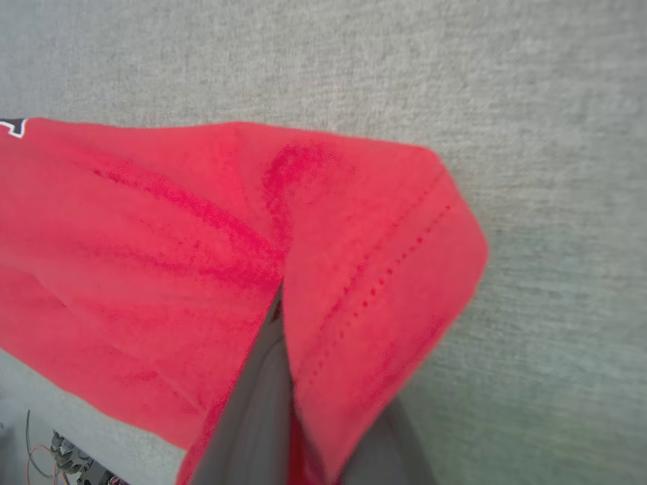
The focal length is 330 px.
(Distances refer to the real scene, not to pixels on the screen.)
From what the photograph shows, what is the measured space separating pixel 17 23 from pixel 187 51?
6.12 inches

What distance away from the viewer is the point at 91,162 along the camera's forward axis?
14.6 centimetres

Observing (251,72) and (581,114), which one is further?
(251,72)

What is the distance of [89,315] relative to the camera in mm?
147

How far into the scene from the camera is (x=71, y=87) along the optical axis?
15.5cm

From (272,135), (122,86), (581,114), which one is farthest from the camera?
(122,86)

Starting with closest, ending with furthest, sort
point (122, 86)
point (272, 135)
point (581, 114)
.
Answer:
1. point (581, 114)
2. point (272, 135)
3. point (122, 86)

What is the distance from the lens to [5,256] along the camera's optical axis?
172mm

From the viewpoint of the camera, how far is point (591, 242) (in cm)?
8.2

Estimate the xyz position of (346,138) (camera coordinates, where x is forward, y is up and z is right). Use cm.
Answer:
(9.9, 3.1, 0.7)

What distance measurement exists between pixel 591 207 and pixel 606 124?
2.0 centimetres

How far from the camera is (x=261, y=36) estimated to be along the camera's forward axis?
0.368 ft

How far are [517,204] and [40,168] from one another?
217 mm

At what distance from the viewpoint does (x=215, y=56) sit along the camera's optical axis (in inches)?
4.72

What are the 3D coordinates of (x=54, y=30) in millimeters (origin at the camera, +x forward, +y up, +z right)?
(161, 115, -145)

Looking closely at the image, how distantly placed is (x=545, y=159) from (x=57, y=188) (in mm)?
204

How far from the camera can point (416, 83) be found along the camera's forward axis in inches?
3.72

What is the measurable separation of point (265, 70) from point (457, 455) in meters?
0.14

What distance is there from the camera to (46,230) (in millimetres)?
161

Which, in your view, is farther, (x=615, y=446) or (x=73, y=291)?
(x=73, y=291)

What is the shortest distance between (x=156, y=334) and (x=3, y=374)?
0.668ft

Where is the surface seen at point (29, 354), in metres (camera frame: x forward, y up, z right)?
(0.172, -0.064, -0.168)

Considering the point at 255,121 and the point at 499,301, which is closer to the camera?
the point at 499,301
